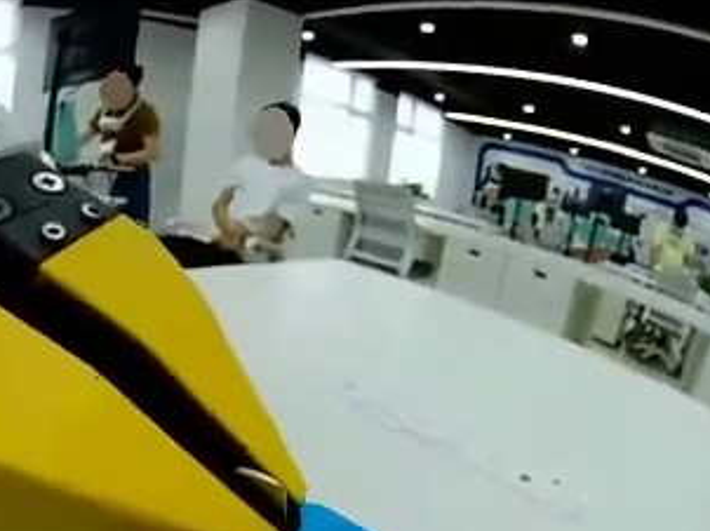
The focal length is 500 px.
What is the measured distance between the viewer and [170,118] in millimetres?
4290

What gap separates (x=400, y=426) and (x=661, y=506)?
0.923 feet

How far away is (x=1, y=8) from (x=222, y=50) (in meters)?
2.000

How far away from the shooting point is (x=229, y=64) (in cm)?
358.1

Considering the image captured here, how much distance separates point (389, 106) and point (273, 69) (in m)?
2.293

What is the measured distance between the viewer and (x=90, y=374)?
0.047 metres

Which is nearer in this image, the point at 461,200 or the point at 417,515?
the point at 417,515

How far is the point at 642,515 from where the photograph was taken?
0.354 meters

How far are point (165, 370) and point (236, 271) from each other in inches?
35.19

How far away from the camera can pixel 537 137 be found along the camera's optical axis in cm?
580.7

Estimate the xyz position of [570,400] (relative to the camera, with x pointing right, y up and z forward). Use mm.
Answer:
(288, -160, 593)

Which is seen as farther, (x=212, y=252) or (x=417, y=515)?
(x=212, y=252)

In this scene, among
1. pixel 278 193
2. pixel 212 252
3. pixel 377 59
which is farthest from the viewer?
pixel 377 59

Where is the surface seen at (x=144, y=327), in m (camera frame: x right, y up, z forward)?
(-0.026, -0.007, 0.056)

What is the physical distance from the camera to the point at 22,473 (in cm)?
3.6

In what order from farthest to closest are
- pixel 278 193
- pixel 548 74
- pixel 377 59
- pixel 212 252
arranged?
pixel 377 59 → pixel 548 74 → pixel 278 193 → pixel 212 252

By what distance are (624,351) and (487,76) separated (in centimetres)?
310.2

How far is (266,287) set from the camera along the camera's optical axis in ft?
2.753

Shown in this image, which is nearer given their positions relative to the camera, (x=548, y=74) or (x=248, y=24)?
(x=248, y=24)

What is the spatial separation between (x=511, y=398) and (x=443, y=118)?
600.1 centimetres

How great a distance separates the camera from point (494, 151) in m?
6.094

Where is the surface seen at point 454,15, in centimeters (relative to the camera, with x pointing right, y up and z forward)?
(93.5, 217.5, 385.0)

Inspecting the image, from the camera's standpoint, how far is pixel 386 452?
387 millimetres
